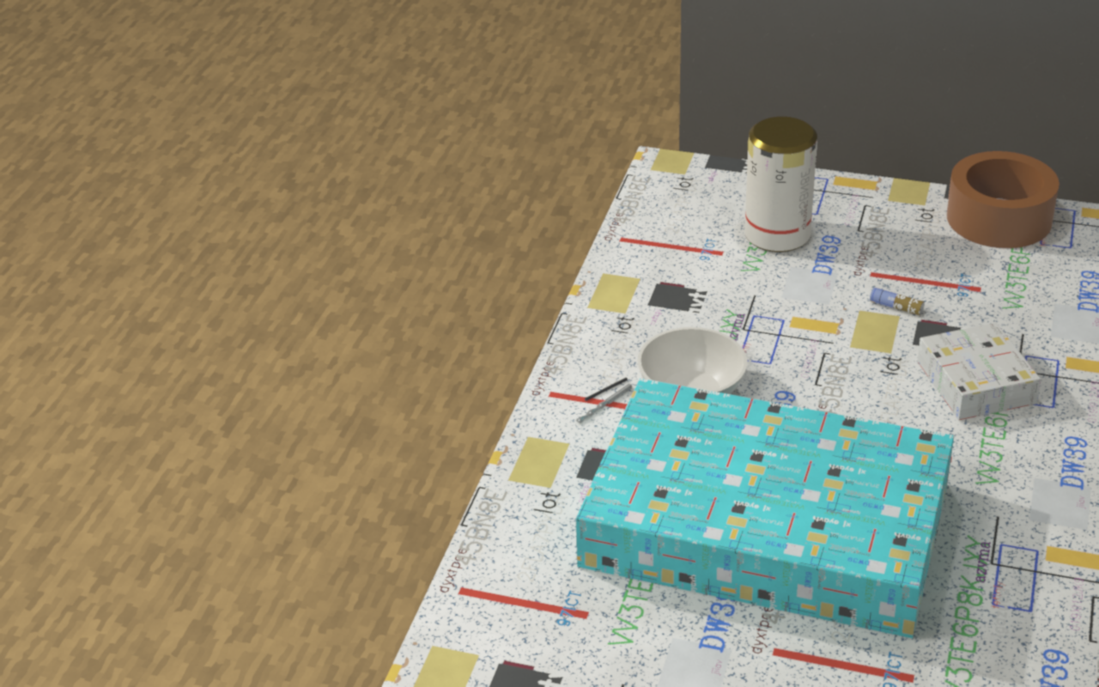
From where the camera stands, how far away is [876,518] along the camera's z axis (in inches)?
53.89

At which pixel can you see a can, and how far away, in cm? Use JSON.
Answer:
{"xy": [780, 184], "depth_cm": 169.6}

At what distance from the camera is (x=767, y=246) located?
1744 mm

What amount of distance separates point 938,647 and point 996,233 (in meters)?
0.54

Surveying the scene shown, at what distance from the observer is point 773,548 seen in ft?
4.42

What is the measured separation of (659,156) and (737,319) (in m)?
0.30

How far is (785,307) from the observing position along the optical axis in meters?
1.68

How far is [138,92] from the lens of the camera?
391.5 cm

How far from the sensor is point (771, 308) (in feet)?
5.50

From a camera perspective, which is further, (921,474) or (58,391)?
(58,391)

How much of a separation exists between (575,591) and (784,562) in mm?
170

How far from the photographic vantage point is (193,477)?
2.90m

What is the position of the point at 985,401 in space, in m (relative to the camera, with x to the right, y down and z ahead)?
(0.380, 0.051, 1.534)

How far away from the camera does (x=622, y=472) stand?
1.42 meters

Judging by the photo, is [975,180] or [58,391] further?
[58,391]

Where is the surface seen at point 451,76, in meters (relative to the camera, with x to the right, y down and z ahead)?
(-0.219, -0.595, 3.923)

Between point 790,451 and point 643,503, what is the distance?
0.14m

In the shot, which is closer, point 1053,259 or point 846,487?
point 846,487
